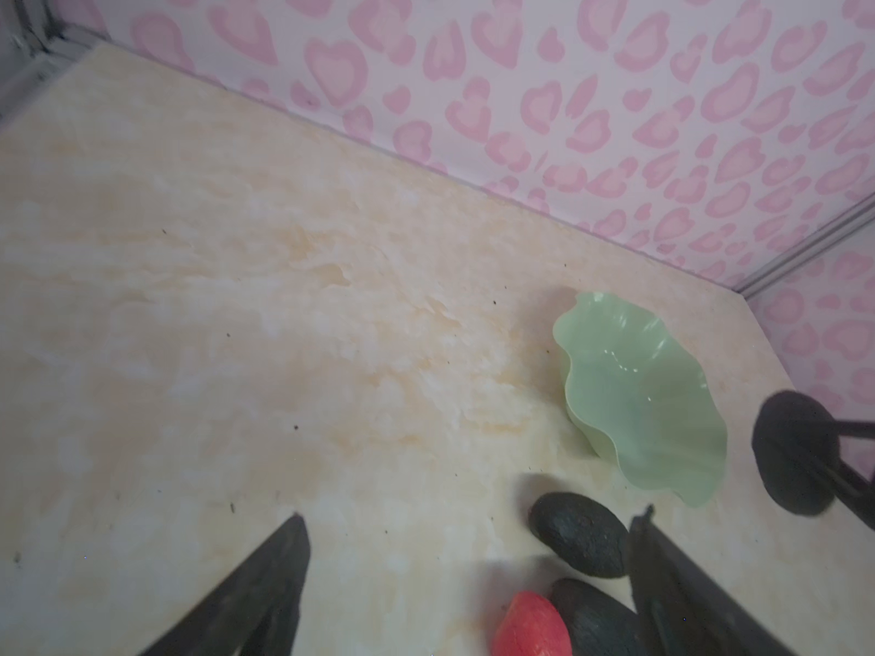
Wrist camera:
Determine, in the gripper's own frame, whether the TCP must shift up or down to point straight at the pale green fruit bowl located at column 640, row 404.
down
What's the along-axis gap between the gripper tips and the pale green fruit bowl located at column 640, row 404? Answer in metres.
0.307 m
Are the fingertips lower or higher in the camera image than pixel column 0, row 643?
higher
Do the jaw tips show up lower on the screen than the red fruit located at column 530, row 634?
no
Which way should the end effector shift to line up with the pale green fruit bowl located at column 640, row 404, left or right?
right
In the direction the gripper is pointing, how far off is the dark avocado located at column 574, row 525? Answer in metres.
0.133 m
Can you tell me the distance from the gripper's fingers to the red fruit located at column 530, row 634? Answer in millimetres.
197 mm
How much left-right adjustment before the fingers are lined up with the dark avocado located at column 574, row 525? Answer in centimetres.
right by 8.9 cm
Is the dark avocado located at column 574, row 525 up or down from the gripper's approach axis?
down
